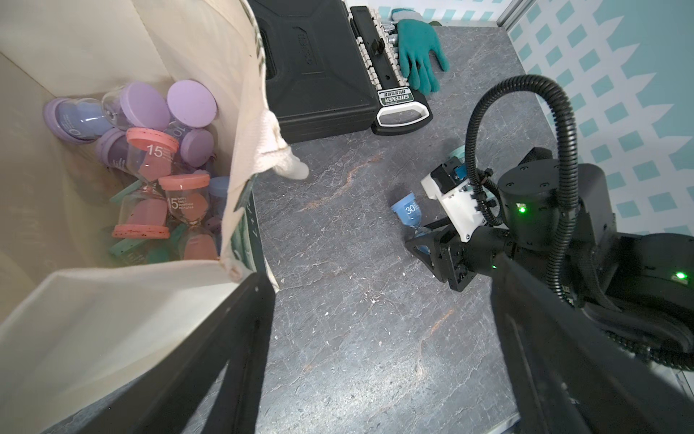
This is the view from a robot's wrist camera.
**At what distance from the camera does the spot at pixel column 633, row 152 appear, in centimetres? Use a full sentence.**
The spot at pixel column 633, row 152 appears at a camera distance of 50 centimetres.

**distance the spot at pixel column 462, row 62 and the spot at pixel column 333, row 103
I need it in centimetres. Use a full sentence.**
As the crow flies, the spot at pixel column 462, row 62 to the spot at pixel column 333, row 103 is 40 centimetres.

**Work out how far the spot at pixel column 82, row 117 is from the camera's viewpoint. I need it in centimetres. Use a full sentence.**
The depth of the spot at pixel column 82, row 117 is 23 centimetres.

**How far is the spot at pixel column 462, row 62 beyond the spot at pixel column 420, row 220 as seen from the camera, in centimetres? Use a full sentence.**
Depth-wise, the spot at pixel column 462, row 62 exceeds the spot at pixel column 420, row 220 by 14 centimetres.

